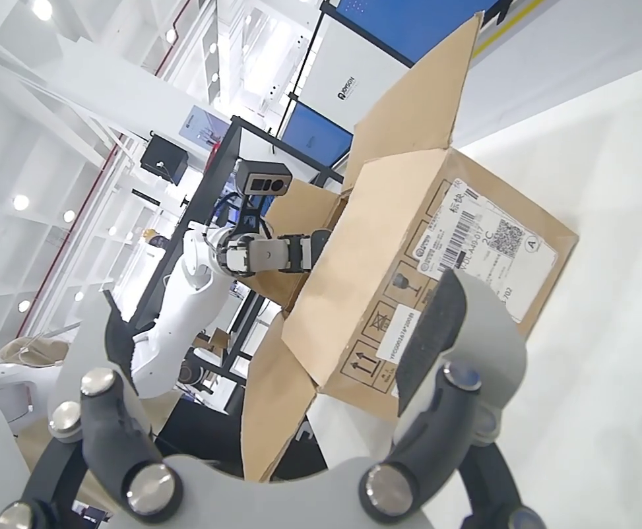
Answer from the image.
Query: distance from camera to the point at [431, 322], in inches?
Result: approximately 3.7in
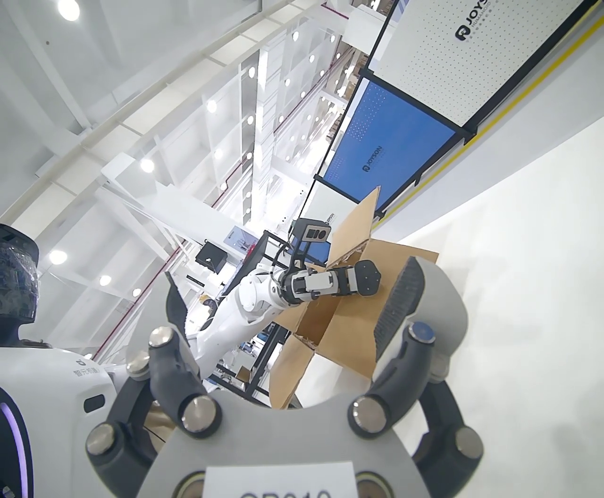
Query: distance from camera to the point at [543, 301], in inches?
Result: approximately 9.3in
